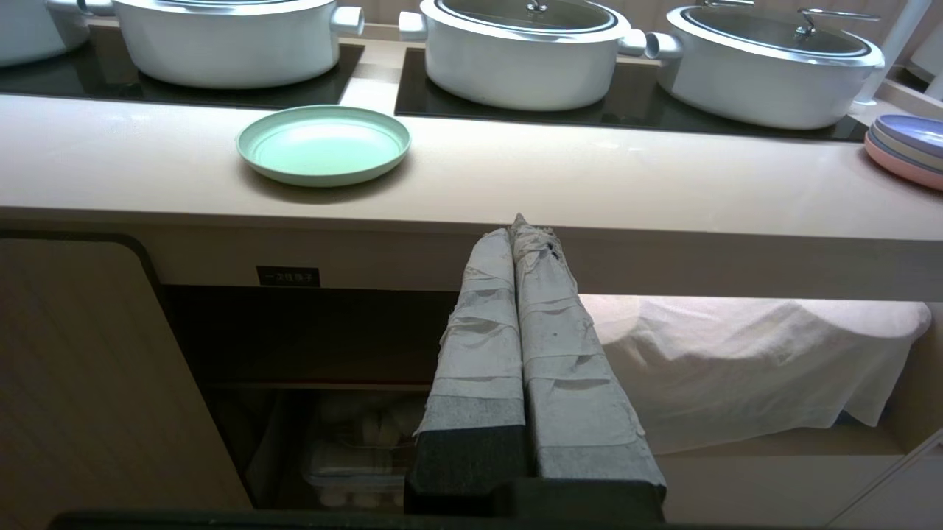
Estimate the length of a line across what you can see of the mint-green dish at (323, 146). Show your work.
Physical size: about 19.6 cm
Edge pixels: (236, 146), (409, 146)
Apparent size = 409 - 236 = 173 px
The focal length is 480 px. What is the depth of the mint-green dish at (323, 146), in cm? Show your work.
Distance = focal length * physical size / apparent size = 480 * 19.6 / 173 = 54.4 cm
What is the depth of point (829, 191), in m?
0.619
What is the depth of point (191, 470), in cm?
76.0
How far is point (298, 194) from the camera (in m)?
0.503
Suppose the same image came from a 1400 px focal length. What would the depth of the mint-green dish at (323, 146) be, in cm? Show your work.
Distance = focal length * physical size / apparent size = 1400 * 19.6 / 173 = 158.6 cm
